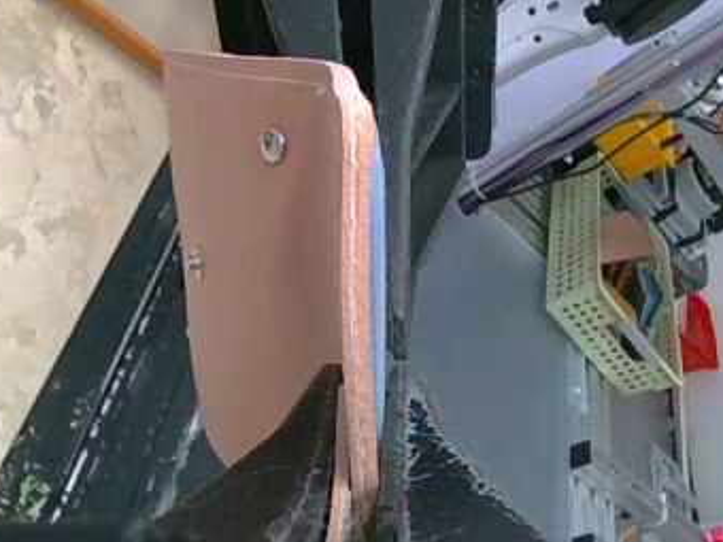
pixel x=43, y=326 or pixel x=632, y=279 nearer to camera Pixel x=43, y=326
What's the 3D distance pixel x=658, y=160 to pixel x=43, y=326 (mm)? 956 millimeters
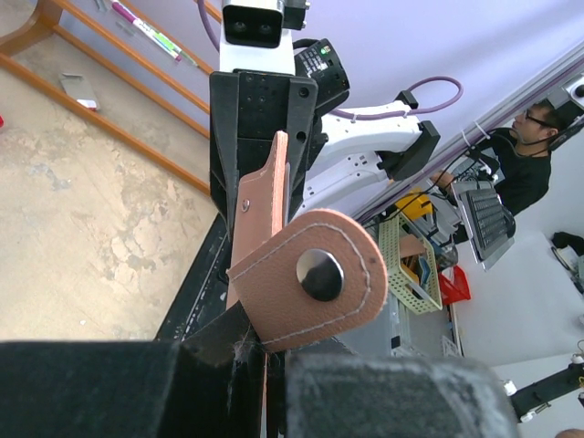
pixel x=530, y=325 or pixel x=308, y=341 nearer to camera Pixel x=308, y=341
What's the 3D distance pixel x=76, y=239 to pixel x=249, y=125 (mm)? 402 millimeters
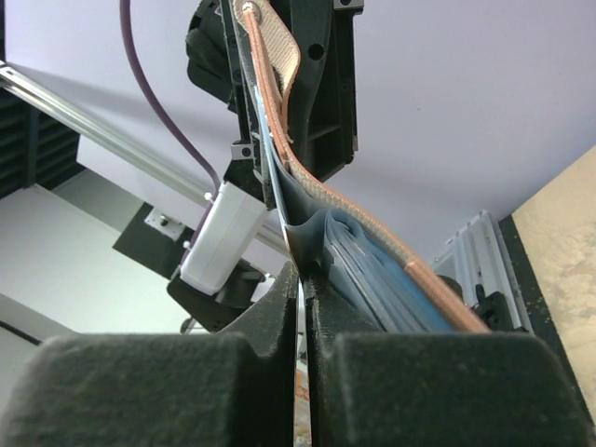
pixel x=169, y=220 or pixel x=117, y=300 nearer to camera Pixel x=169, y=220
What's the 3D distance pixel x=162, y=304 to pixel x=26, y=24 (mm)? 2539 millimeters
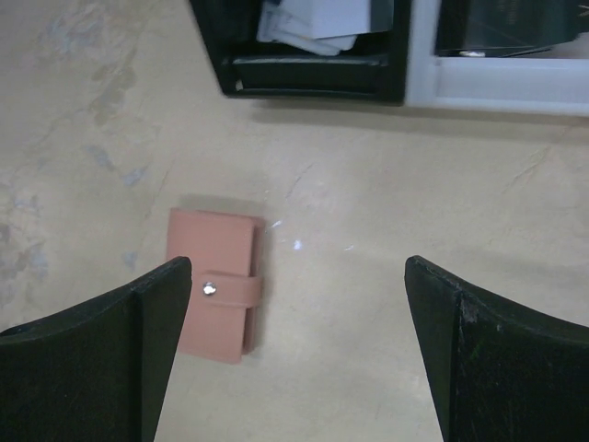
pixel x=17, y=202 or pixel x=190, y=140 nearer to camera Pixel x=190, y=140
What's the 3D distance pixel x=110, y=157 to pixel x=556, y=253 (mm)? 341 millimeters
